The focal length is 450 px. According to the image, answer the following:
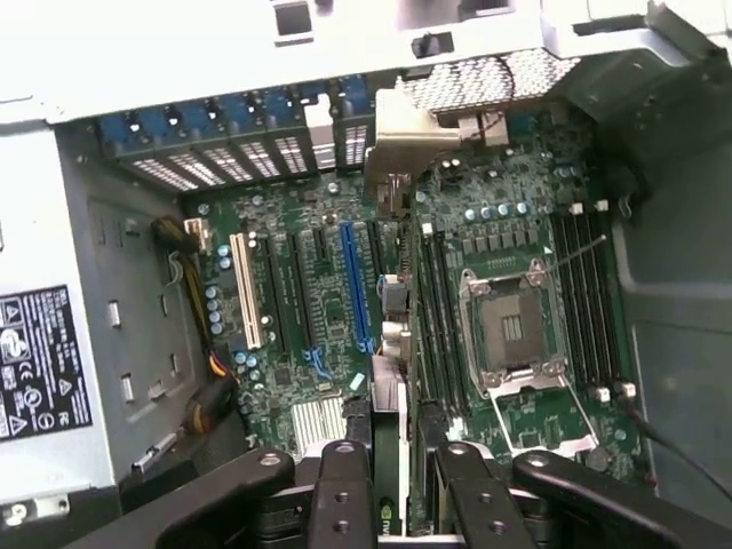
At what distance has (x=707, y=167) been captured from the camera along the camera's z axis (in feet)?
0.83

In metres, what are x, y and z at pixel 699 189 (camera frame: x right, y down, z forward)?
(0.197, -0.053, 0.262)

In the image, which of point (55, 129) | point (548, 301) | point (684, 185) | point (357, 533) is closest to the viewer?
point (357, 533)

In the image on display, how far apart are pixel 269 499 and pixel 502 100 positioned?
0.977ft

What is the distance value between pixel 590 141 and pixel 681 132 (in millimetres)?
91

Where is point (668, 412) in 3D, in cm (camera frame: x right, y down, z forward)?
(22.1, 9.6, 32.4)

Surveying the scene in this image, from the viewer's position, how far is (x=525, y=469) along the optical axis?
98 millimetres

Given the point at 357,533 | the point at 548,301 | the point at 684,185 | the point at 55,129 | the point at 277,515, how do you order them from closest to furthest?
the point at 357,533 → the point at 277,515 → the point at 55,129 → the point at 684,185 → the point at 548,301

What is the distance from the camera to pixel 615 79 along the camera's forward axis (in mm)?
259

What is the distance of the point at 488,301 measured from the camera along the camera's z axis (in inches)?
13.76

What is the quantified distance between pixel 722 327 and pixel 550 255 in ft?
0.40

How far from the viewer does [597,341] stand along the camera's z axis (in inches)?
13.84

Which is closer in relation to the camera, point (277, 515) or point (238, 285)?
point (277, 515)

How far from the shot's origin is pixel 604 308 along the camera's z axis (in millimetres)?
352

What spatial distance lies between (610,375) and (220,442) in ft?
0.96

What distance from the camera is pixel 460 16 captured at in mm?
363

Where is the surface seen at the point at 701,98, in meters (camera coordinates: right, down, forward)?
(0.185, -0.100, 0.244)

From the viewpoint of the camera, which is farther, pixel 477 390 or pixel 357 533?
pixel 477 390

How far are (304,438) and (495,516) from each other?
11.09 inches

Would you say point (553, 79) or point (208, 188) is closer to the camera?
point (553, 79)

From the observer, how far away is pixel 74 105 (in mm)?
195

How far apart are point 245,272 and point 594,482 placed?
280mm

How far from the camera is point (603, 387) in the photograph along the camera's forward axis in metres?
0.34
